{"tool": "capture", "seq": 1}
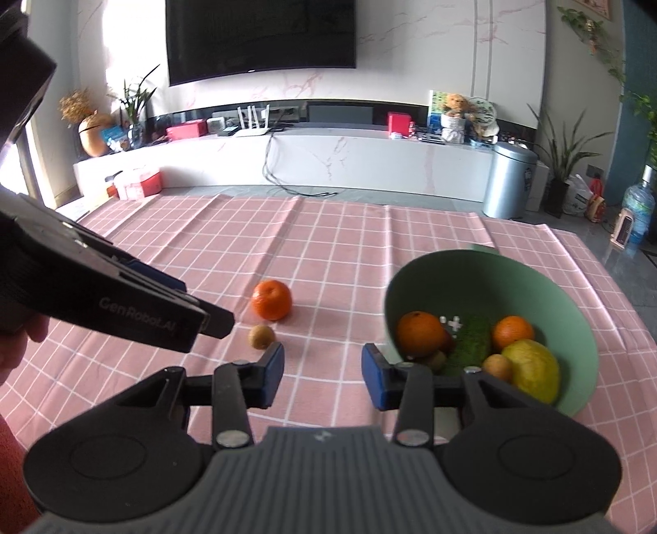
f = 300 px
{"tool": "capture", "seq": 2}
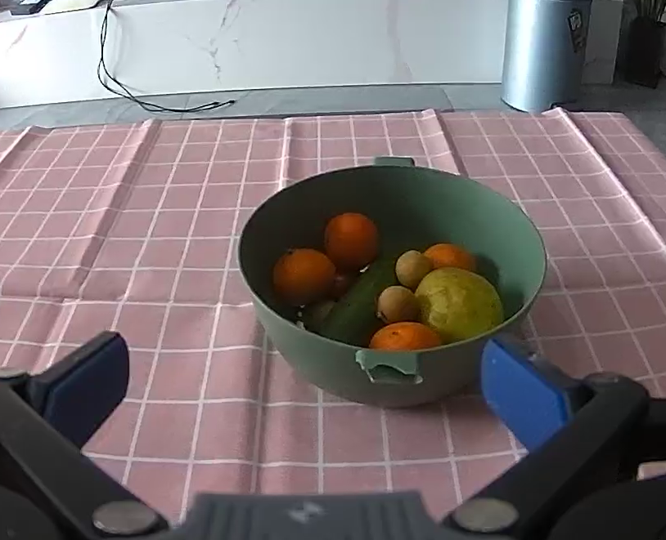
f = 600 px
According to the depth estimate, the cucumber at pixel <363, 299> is 38.6 centimetres from the camera.
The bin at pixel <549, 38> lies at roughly 152.1 centimetres from the camera.
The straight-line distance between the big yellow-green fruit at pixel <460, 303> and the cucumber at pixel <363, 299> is 6.2 centimetres.
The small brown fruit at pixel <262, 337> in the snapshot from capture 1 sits 27.8 centimetres from the camera.
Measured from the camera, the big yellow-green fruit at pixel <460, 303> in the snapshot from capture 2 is 36.5 centimetres away.
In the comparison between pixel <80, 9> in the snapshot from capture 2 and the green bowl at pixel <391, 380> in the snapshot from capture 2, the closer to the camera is the green bowl at pixel <391, 380> in the snapshot from capture 2.
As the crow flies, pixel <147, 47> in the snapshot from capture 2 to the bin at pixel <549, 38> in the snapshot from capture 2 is 118.6 centimetres.
